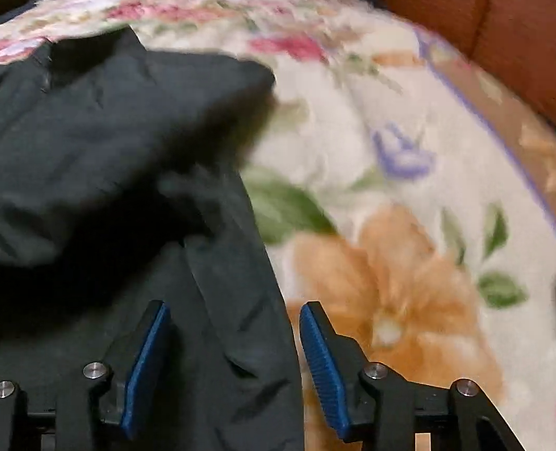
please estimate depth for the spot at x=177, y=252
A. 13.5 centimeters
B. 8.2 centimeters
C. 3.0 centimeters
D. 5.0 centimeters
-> A
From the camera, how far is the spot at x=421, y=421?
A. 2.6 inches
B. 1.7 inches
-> A
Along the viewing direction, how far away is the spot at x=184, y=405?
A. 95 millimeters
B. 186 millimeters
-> A
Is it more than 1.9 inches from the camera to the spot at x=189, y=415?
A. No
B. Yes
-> B
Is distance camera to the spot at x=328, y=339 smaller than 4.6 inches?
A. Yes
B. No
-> A
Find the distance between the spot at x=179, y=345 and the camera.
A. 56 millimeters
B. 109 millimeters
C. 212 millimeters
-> B
